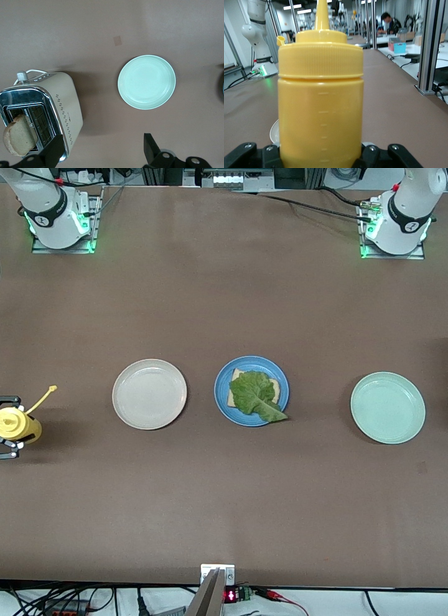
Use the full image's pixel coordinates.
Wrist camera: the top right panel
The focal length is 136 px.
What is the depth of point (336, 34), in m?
0.086
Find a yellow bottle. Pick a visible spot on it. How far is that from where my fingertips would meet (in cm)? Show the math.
Where the fingertips would meet: at (327, 133), depth ~ 16.4 cm
Yellow bottle: at (320, 98), depth ~ 7.6 cm
Ahead = object depth - fingertip depth = 7.6 - 16.4 = -8.8 cm
Right of the fingertips ~ 0.2 cm
Down from the fingertips ~ -5.2 cm
Distance = sqrt(ahead**2 + right**2 + down**2) = sqrt((-8.8)**2 + 0.2**2 + (-5.2)**2) = 10.2 cm
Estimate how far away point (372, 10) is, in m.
1.472
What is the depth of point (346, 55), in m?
0.081
